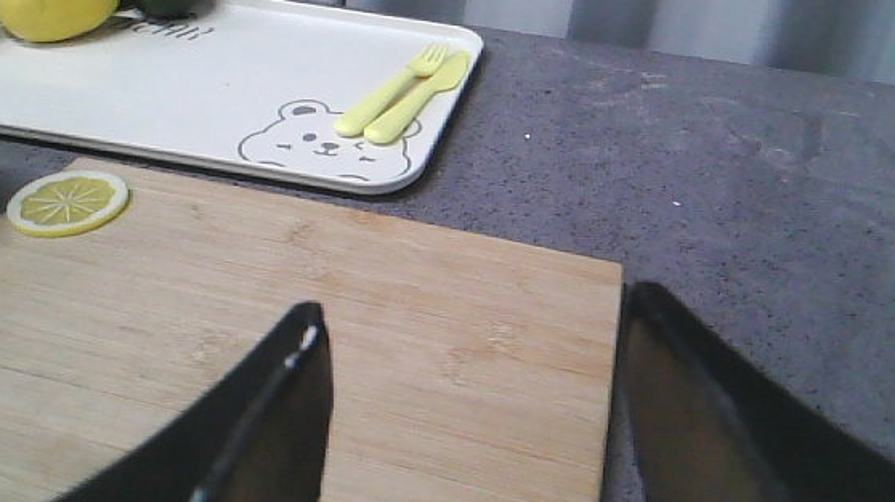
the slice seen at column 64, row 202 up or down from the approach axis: down
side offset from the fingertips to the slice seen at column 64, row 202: 22.3 cm to the left
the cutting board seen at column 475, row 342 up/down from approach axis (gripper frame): 14.6 cm down
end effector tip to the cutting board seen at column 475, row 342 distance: 25.5 cm
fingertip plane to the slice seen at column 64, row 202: 29.0 cm
